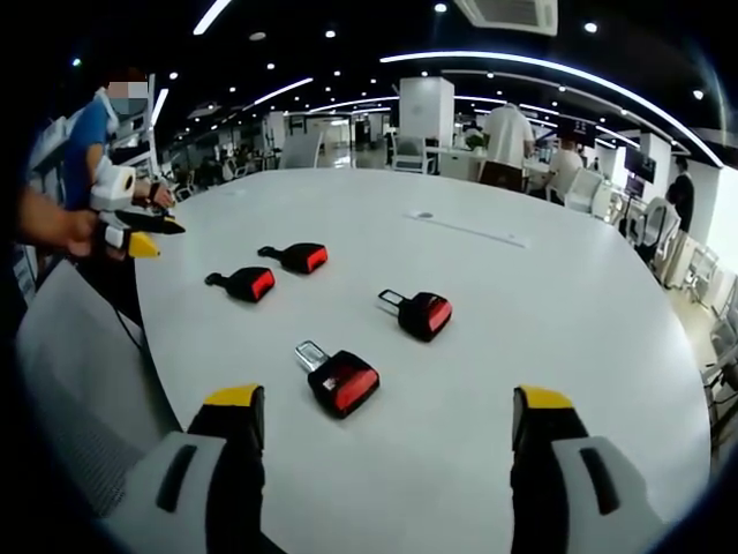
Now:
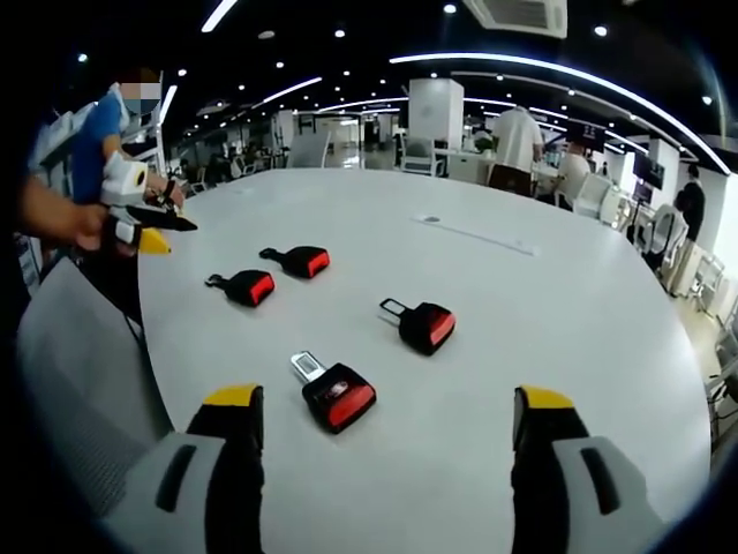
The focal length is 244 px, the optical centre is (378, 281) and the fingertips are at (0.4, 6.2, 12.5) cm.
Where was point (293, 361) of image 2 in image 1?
[296, 352]
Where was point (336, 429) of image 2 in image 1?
[342, 414]
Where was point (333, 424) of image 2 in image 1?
[340, 408]
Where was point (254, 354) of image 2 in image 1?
[256, 349]
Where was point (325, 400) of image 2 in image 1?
[330, 385]
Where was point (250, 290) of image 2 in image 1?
[251, 286]
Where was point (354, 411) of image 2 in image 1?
[359, 395]
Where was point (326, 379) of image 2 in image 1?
[331, 365]
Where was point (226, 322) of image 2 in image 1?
[227, 319]
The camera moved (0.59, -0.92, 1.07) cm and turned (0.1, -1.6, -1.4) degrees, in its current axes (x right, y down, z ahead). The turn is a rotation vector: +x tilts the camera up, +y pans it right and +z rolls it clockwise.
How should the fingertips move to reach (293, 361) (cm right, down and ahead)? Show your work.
Match in image 1: (296, 352)
Lens distortion: too large to triangulate
Depth by eye ~ 22.9 cm
Right of the camera ~ -8.6 cm
Down from the camera ~ 8.2 cm
Offset = (right, down, depth) - fingertips = (-8.6, 8.2, 22.9) - (0.4, 6.2, 12.5) = (-9.0, 2.0, 10.4) cm
Between the fingers? no
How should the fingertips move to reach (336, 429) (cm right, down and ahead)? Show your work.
Match in image 1: (342, 414)
Lens distortion: too large to triangulate
Depth by eye ~ 16.5 cm
Right of the camera ~ -3.3 cm
Down from the camera ~ 11.7 cm
Offset = (right, down, depth) - fingertips = (-3.3, 11.7, 16.5) - (0.4, 6.2, 12.5) = (-3.7, 5.5, 4.0) cm
Between the fingers? no
